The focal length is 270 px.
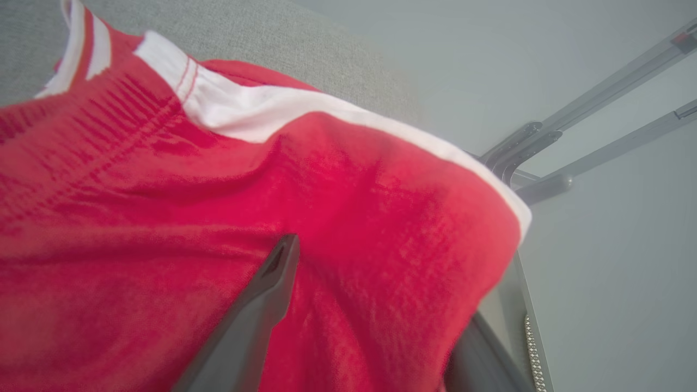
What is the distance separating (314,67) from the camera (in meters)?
0.192

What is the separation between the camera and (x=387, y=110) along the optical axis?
202 mm

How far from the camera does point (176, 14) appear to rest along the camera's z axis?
0.549ft

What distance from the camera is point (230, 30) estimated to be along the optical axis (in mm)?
178

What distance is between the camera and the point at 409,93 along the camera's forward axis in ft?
0.745

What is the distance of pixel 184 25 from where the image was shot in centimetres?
16.5

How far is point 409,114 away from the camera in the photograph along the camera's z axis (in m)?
0.213

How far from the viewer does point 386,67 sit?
0.763ft

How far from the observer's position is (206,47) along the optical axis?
0.162m
